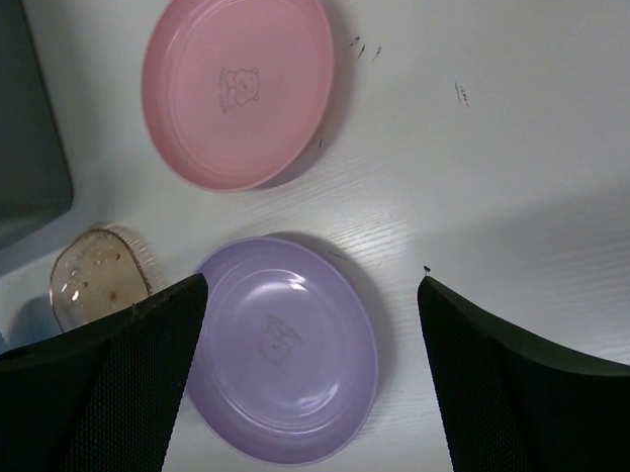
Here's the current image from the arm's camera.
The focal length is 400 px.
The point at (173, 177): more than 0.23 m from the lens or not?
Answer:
Yes
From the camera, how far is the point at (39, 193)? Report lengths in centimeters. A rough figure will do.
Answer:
Roughly 42 cm
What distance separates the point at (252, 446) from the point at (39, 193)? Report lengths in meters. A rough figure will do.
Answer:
Roughly 0.33 m
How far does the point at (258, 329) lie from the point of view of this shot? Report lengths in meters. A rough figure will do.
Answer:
Roughly 0.37 m
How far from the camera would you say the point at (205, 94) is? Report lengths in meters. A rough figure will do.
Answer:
Roughly 0.38 m
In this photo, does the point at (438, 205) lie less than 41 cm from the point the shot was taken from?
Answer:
Yes
